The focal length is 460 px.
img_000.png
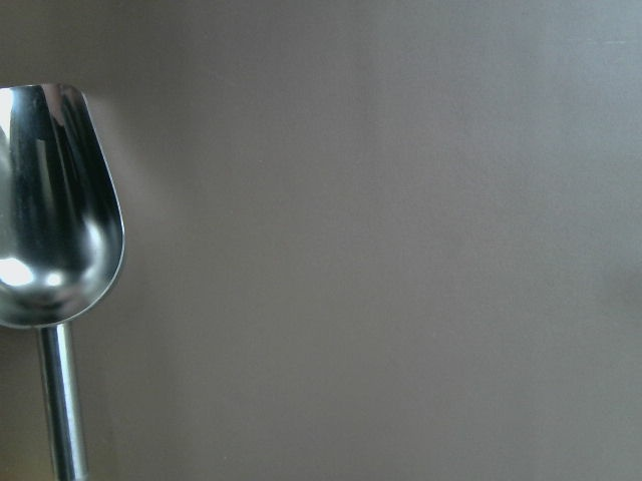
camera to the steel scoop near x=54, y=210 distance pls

277 mm

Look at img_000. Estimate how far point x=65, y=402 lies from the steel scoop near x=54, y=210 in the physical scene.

112 mm

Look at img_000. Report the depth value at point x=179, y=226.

306 mm

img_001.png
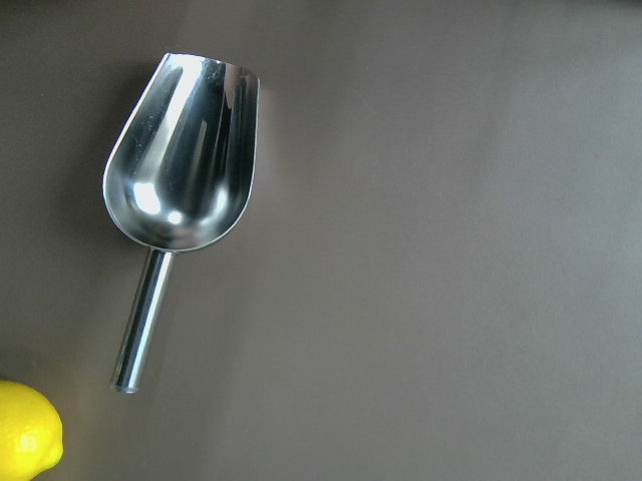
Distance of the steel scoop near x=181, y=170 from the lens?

326 mm

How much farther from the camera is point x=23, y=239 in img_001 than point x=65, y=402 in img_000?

84 mm

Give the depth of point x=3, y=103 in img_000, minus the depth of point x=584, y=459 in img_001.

-84 mm

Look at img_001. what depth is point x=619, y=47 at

346 mm

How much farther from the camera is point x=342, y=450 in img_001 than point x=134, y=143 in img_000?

57 mm

